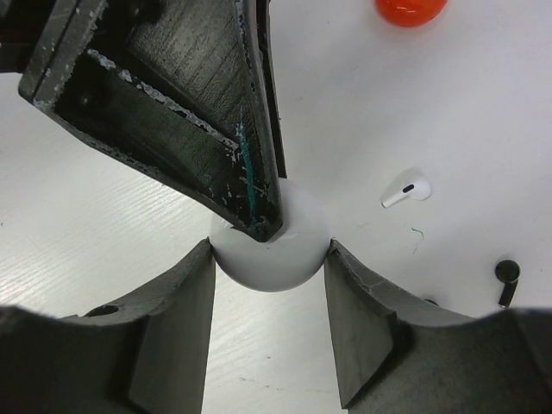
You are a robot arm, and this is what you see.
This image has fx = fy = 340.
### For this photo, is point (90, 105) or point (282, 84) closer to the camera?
point (90, 105)

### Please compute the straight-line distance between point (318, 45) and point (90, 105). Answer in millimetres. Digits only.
187

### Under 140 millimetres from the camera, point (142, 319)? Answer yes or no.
Yes.

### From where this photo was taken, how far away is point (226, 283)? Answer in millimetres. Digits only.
243

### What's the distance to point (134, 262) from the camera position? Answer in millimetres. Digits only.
249

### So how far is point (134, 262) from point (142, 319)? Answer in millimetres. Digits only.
202

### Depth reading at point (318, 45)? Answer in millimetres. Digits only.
239

